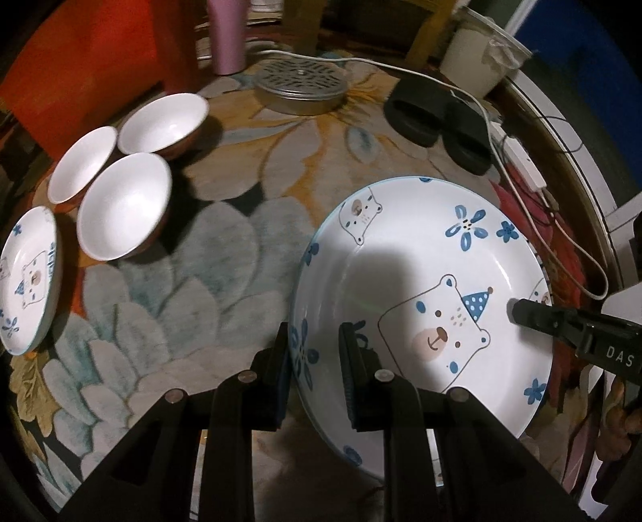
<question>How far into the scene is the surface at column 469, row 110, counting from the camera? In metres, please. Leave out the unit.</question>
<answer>0.309</answer>
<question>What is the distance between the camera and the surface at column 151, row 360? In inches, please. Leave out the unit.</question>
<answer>6.7</answer>
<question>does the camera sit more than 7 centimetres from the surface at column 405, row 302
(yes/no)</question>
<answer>yes</answer>
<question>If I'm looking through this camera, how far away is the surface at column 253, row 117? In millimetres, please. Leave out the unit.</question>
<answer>279</answer>
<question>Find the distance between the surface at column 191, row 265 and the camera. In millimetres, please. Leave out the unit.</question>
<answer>204</answer>
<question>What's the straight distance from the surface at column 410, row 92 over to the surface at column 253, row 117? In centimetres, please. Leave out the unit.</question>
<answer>24.2</answer>
